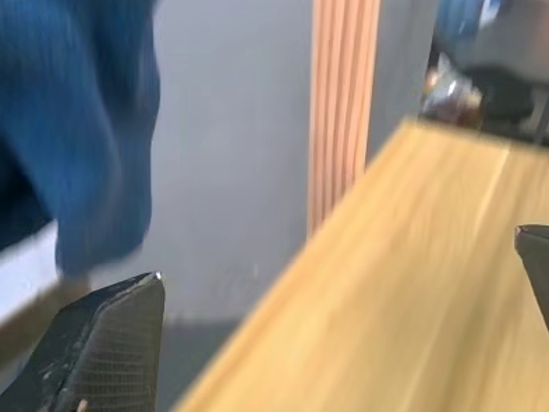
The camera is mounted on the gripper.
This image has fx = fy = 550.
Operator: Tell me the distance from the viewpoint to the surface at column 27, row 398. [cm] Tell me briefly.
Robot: Around 6.6 cm.
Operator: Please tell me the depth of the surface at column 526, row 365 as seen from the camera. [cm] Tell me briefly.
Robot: It's roughly 31.1 cm from the lens.
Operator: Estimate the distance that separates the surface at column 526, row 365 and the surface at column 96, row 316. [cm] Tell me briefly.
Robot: 30.1 cm or so.
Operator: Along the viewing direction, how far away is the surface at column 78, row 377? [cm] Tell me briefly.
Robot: The camera is 6.9 cm from the surface at column 78, row 377.
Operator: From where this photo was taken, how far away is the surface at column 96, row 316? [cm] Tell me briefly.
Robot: 8.0 cm or so.
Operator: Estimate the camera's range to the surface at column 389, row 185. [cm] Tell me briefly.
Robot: The depth is 46.8 cm.
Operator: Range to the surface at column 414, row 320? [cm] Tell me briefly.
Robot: That's 33.8 cm.
